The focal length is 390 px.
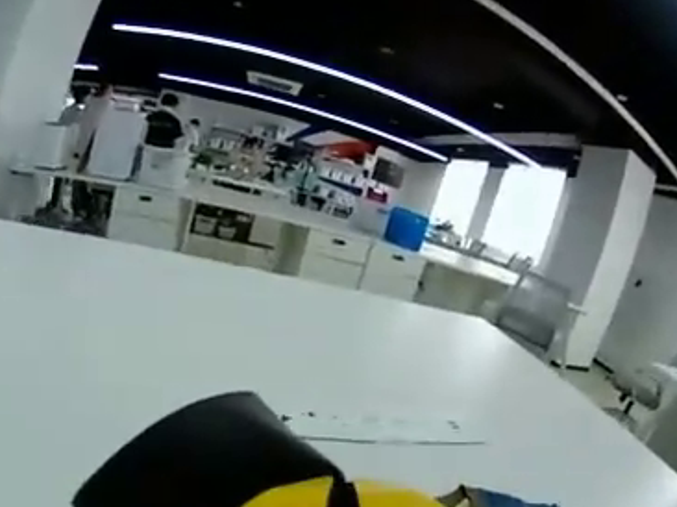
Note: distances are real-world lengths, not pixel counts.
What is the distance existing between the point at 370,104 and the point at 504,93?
102.73 inches

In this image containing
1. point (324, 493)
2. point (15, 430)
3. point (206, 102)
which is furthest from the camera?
point (206, 102)

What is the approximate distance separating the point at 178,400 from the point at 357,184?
5289mm

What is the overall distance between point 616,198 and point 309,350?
4.313 m

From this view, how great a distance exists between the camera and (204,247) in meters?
4.422

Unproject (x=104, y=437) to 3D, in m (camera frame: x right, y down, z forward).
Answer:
(-0.205, 0.150, 0.266)

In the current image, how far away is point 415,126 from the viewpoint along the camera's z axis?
661.0 cm

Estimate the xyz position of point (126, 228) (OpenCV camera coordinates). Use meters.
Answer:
(-1.189, -0.179, 1.983)

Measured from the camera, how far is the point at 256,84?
5892 millimetres

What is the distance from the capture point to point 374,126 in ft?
20.982

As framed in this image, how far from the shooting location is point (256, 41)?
4.301m

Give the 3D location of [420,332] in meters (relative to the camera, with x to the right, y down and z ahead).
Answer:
(0.182, 0.170, 0.836)

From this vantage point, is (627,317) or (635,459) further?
(627,317)

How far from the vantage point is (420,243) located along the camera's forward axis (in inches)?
104.68

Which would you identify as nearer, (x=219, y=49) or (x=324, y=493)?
(x=324, y=493)

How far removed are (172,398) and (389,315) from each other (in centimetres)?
60.5

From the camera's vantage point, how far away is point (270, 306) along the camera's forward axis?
28.49 inches

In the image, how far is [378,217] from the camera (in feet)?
9.605

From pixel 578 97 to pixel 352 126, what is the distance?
12.099 ft

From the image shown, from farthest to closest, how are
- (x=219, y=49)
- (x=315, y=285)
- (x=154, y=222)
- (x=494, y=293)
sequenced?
1. (x=219, y=49)
2. (x=494, y=293)
3. (x=154, y=222)
4. (x=315, y=285)

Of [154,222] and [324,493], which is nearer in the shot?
[324,493]

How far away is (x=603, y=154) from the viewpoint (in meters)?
3.760

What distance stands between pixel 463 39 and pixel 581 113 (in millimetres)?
1658
